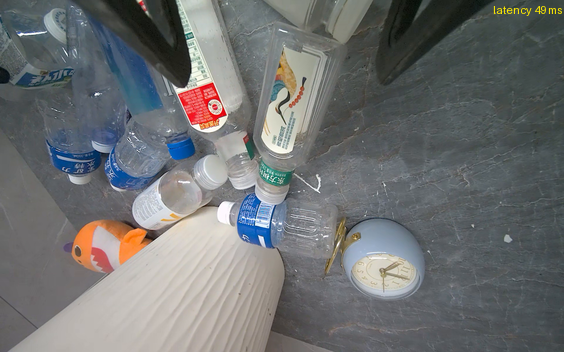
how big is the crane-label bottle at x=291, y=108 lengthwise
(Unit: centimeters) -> approx. 15.7 centimeters
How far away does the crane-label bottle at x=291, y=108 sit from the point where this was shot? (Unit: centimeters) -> approx. 16.2 centimeters
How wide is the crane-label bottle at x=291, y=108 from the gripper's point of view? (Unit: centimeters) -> approx. 5.6 centimeters
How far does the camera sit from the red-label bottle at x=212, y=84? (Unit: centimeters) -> approx. 17.8 centimeters
